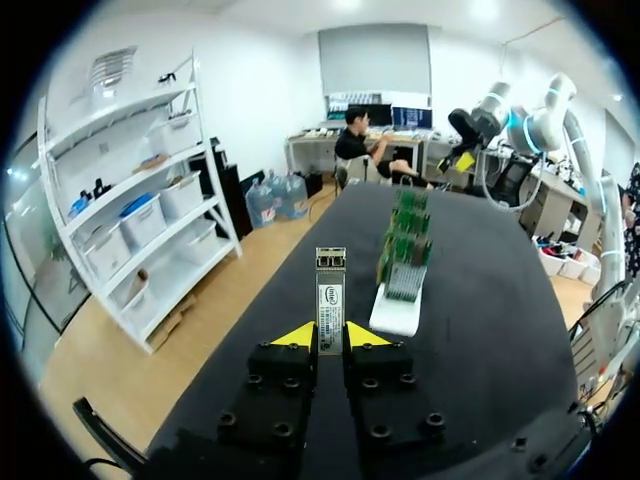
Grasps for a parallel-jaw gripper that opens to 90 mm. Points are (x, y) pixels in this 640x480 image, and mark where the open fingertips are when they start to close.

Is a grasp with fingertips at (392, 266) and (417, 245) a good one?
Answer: Yes

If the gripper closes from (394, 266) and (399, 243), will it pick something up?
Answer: Yes

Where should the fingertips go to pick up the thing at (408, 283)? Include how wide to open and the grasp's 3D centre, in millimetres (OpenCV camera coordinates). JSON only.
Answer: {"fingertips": [[378, 250], [432, 257]], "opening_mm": 77, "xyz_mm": [103, 13, 273]}

